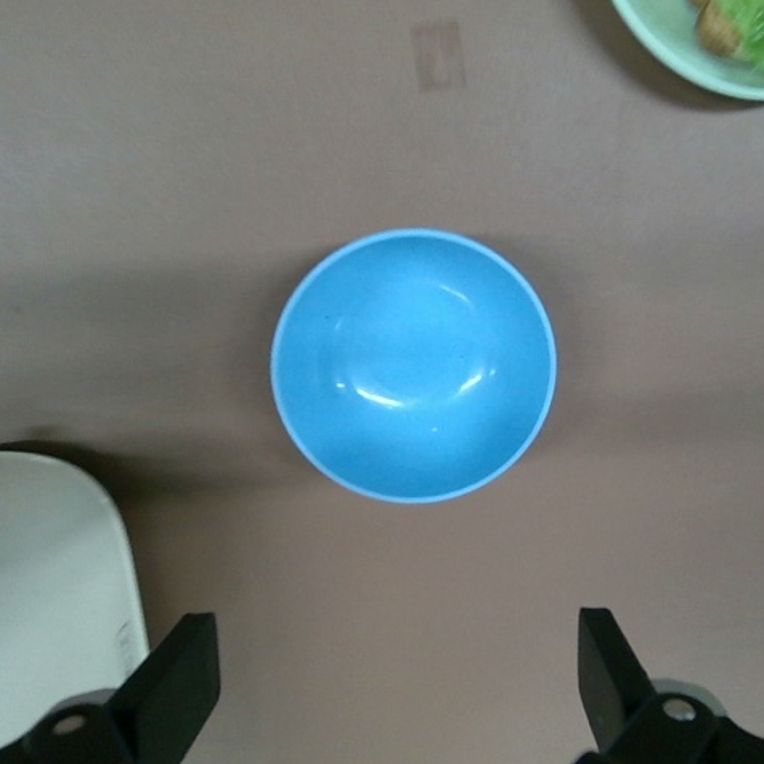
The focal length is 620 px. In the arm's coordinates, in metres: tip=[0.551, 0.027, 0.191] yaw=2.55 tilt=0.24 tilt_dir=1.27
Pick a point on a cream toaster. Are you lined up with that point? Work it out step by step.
Cream toaster: at (18, 593)
Going straight down, the gripper lands at: (396, 399)
Offset right in the image ≈ -0.167 m
Offset up in the image ≈ -0.053 m
Image right, in the arm's axes = (cos(yaw), sin(yaw)) = (cos(2.55), sin(2.55)) = (-0.830, 0.558)
Image up, in the arm's axes = (-sin(yaw), cos(yaw)) = (-0.558, -0.830)
Move = offset right * image right + offset up * image up = -0.167 * (-0.830, 0.558) + (-0.053) * (-0.558, -0.830) = (0.168, -0.049) m
Target = tip + move = (0.551, 0.027) + (0.168, -0.049) = (0.719, -0.022) m
Length of the move = sqrt(0.168^2 + (-0.049)^2) = 0.175 m
Lined up (within 0.02 m)? 0.175 >= 0.02, so no
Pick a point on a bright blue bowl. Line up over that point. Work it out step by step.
Bright blue bowl: at (413, 365)
Going straight down, the gripper lands at: (396, 399)
Offset right in the image ≈ 0.009 m
Offset up in the image ≈ 0.019 m
Image right, in the arm's axes = (cos(yaw), sin(yaw)) = (cos(2.55), sin(2.55)) = (-0.830, 0.558)
Image up, in the arm's axes = (-sin(yaw), cos(yaw)) = (-0.558, -0.830)
Move = offset right * image right + offset up * image up = 0.009 * (-0.830, 0.558) + 0.019 * (-0.558, -0.830) = (-0.018, -0.011) m
Target = tip + move = (0.551, 0.027) + (-0.018, -0.011) = (0.533, 0.016) m
Length of the move = sqrt((-0.018)^2 + (-0.011)^2) = 0.021 m
Lined up already (within 0.02 m)? 0.021 >= 0.02, so no
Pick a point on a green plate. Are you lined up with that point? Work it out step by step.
Green plate: at (676, 53)
Going straight down, the gripper lands at: (396, 399)
Offset right in the image ≈ 0.138 m
Offset up in the image ≈ 0.168 m
Image right, in the arm's axes = (cos(yaw), sin(yaw)) = (cos(2.55), sin(2.55)) = (-0.830, 0.558)
Image up, in the arm's axes = (-sin(yaw), cos(yaw)) = (-0.558, -0.830)
Move = offset right * image right + offset up * image up = 0.138 * (-0.830, 0.558) + 0.168 * (-0.558, -0.830) = (-0.208, -0.062) m
Target = tip + move = (0.551, 0.027) + (-0.208, -0.062) = (0.343, -0.035) m
Length of the move = sqrt((-0.208)^2 + (-0.062)^2) = 0.217 m
Lined up (within 0.02 m)? 0.217 >= 0.02, so no
